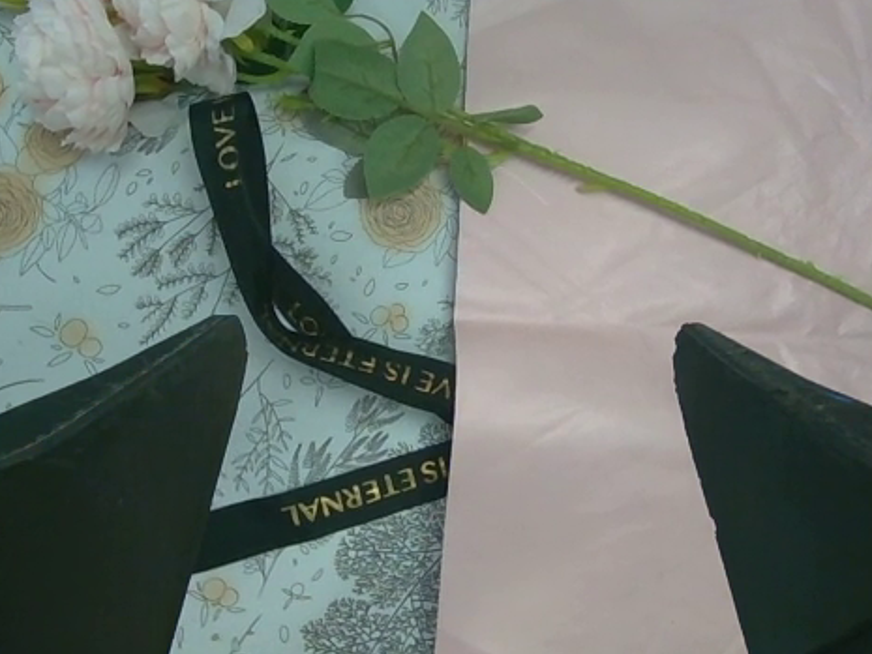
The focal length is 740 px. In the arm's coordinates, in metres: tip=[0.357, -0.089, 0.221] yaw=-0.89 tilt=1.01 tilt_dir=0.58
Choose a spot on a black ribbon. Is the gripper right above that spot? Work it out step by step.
Black ribbon: at (293, 315)
Spot straight below the gripper: (399, 338)
Error right in the image ≈ -0.048 m
Error up in the image ≈ 0.011 m
Image right, in the arm's axes = (cos(yaw), sin(yaw)) = (cos(-0.89), sin(-0.89)) = (0.629, -0.777)
Image up, in the arm's axes = (-sin(yaw), cos(yaw)) = (0.777, 0.629)
Move = error right × image right + error up × image up = -0.048 × (0.629, -0.777) + 0.011 × (0.777, 0.629) = (-0.022, 0.044) m
Goal = tip + move = (0.357, -0.089) + (-0.022, 0.044) = (0.335, -0.045) m
Length of the move = √((-0.022)² + 0.044²) = 0.049 m
Lined up (within 0.02 m)? 0.049 ≥ 0.02, so no
